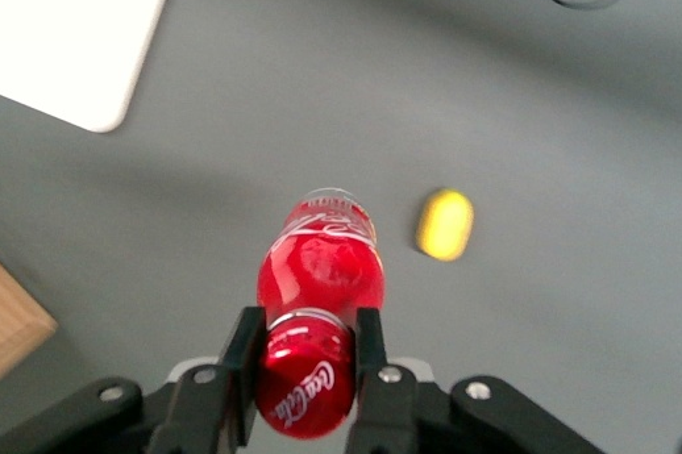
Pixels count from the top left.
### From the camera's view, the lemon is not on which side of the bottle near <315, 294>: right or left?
left

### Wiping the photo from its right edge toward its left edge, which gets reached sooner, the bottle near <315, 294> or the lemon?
the lemon

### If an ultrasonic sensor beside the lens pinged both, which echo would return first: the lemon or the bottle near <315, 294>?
the bottle

